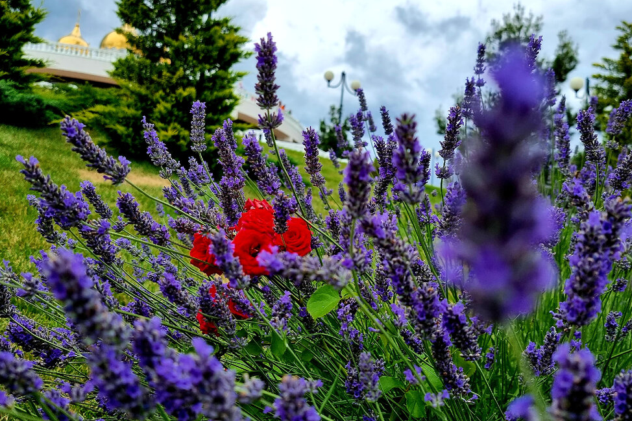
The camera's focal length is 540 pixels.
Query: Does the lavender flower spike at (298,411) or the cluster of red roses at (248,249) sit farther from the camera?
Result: The cluster of red roses.
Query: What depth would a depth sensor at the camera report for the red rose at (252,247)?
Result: Approximately 0.476 m.
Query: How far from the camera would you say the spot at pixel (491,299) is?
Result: Approximately 0.201 m.
